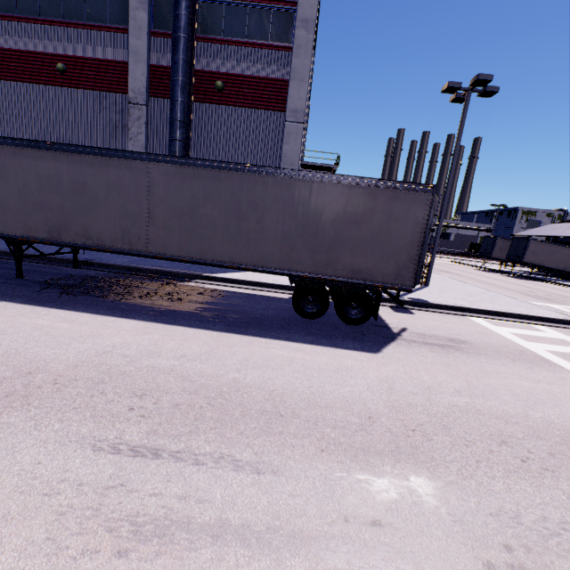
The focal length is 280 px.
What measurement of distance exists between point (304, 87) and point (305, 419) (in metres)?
15.3

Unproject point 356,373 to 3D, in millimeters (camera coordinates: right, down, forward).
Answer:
(1342, 1659, 5336)

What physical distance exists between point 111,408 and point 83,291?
20.0 ft

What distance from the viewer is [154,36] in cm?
1399

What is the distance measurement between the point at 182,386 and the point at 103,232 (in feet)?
20.3

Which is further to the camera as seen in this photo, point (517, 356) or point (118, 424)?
point (517, 356)

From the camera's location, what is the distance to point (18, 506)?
2.36m

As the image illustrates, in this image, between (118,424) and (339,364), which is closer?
(118,424)

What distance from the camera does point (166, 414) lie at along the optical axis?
364cm

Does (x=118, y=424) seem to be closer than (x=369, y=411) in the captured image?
Yes

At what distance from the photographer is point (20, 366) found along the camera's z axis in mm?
4293

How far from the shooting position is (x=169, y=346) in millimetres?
5543

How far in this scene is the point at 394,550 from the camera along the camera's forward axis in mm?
2365

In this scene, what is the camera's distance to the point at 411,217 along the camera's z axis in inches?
295

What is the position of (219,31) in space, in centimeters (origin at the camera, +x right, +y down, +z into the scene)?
(-320, -1241, 1395)

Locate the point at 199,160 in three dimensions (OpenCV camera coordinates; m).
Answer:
(-2.32, -3.35, 7.68)

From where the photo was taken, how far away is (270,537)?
7.72ft

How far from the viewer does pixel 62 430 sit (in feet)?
10.5

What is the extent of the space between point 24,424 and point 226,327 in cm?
400

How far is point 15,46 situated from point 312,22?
48.7 ft

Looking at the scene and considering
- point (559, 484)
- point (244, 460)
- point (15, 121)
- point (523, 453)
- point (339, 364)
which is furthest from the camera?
point (15, 121)

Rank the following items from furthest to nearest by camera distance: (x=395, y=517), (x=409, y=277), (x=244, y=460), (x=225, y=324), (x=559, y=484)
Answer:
(x=409, y=277)
(x=225, y=324)
(x=559, y=484)
(x=244, y=460)
(x=395, y=517)

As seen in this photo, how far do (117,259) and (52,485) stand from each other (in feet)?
38.2
